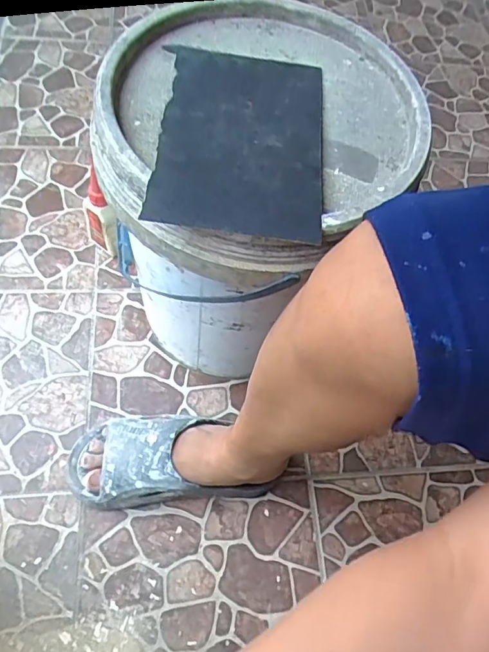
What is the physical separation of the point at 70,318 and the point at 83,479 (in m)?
0.25

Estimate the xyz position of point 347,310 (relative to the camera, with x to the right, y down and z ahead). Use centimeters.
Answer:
(4.7, -0.7, 22.4)

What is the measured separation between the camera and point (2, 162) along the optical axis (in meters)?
0.85

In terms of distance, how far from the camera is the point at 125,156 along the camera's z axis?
1.298 ft

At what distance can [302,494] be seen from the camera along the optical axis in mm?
667

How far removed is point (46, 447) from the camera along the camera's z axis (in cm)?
65.4

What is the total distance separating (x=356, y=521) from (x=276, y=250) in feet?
1.41

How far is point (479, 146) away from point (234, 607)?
3.178ft

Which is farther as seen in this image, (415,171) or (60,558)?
(60,558)

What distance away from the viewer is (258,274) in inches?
16.34

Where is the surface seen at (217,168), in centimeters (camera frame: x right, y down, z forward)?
(-2.2, -12.9, 40.3)

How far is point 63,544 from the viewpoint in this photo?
0.61 meters

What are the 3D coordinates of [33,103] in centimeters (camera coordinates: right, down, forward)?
(-39.8, -42.0, 93.1)

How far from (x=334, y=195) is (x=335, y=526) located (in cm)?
44.4

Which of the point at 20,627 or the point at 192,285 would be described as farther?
the point at 20,627

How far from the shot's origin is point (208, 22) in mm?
512

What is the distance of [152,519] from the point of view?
0.63m

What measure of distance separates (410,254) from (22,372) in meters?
0.64

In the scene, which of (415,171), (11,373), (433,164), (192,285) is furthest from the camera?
(433,164)

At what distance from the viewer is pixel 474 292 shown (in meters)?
0.19

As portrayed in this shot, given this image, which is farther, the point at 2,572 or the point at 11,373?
the point at 11,373

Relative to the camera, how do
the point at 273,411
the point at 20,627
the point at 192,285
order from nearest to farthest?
1. the point at 273,411
2. the point at 192,285
3. the point at 20,627

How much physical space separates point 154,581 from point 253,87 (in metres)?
0.56
